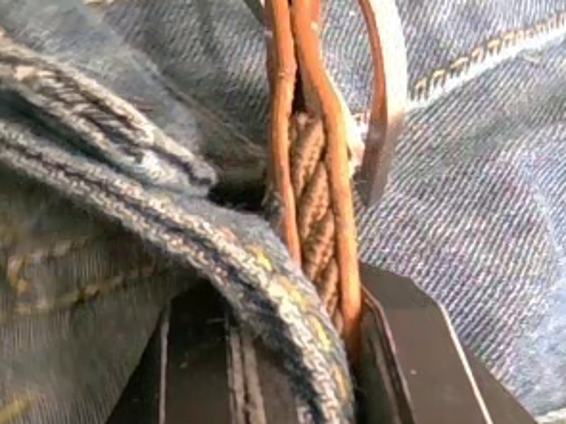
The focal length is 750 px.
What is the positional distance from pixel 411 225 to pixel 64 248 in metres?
0.050

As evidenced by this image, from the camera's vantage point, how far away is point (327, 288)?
0.075 meters

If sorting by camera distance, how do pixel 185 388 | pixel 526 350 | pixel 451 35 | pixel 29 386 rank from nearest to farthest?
1. pixel 185 388
2. pixel 29 386
3. pixel 526 350
4. pixel 451 35

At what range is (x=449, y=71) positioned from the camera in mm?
129

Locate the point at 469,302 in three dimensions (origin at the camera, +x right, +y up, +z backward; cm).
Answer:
(2.6, -1.3, -11.0)

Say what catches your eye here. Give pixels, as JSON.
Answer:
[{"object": "buckle", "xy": [352, 12]}]

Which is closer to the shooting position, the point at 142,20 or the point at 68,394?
the point at 68,394

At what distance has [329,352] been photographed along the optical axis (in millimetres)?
68

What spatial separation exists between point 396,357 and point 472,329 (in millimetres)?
45

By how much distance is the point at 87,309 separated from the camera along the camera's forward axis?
9.7 centimetres

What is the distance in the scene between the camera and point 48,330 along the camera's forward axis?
0.311ft

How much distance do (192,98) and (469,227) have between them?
0.046 metres

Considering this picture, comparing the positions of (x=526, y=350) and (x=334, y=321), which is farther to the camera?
(x=526, y=350)

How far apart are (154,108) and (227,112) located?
0.029 m

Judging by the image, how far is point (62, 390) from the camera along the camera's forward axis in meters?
0.092

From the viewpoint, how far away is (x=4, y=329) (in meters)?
0.094

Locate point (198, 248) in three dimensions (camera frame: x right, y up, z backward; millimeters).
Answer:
(-8, -3, -73)

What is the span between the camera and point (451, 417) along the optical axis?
63 mm
